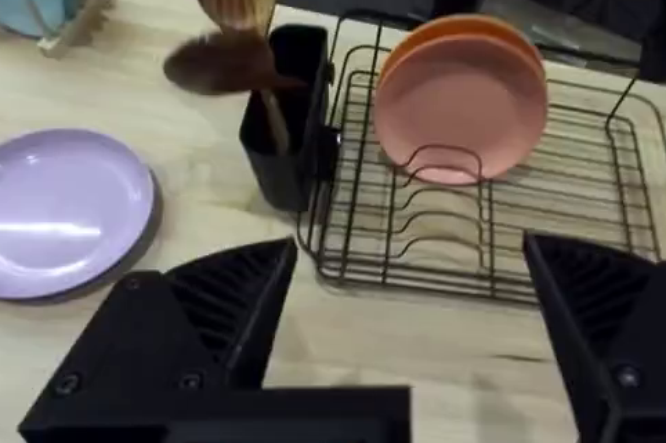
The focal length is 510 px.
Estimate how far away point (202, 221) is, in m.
0.503
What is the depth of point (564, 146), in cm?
63.2
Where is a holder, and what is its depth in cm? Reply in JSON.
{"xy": [288, 173], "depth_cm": 42.3}
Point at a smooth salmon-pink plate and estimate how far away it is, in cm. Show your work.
Position in the image: (462, 93)
Opposite edges: (375, 109), (546, 109)
Size in pixels = 546 − 375 = 171 px
Actual size ≈ 17.2 cm
Distance = focal length × actual size / size in pixels = 510 × 17.2 / 171 = 51.3 cm
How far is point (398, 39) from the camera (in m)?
0.679
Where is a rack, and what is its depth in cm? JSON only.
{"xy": [404, 233], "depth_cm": 53.2}
